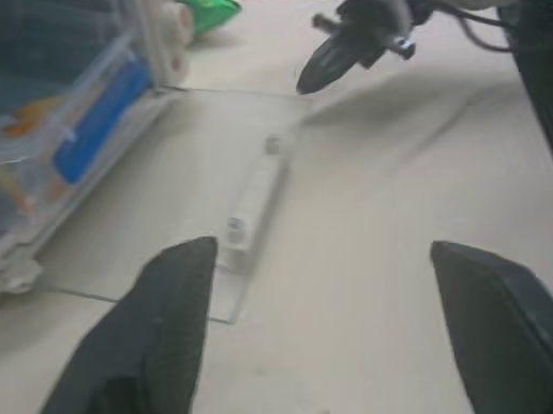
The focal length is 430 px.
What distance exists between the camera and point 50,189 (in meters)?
0.26

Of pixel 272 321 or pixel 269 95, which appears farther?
pixel 269 95

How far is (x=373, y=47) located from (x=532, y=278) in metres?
0.34

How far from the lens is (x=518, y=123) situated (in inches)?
15.06

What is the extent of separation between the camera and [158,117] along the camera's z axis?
1.361 ft

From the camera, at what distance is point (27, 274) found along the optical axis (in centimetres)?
25.0

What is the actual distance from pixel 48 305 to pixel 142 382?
231 mm

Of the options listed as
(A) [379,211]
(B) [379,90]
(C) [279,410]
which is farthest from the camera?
(B) [379,90]

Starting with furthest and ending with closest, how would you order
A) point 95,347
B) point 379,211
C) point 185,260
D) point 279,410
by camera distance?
1. point 379,211
2. point 279,410
3. point 185,260
4. point 95,347

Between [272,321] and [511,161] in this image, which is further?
[511,161]

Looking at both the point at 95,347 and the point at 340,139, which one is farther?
the point at 340,139

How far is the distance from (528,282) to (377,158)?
0.956 feet

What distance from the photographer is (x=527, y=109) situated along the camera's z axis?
0.40 meters

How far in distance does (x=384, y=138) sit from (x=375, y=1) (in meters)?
0.11

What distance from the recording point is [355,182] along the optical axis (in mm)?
333

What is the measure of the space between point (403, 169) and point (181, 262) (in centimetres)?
28.9

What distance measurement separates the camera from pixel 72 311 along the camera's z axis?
0.822 ft

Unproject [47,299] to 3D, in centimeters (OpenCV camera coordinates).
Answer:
(-13.8, 5.6, 25.8)

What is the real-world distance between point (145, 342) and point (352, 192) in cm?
27.5

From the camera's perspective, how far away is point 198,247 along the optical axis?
0.308 feet

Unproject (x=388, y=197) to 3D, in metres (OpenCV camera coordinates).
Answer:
(0.085, -0.007, 0.318)

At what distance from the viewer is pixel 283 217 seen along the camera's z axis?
30.6 centimetres

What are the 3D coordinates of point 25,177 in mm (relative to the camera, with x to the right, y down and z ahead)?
(-141, -17, 242)
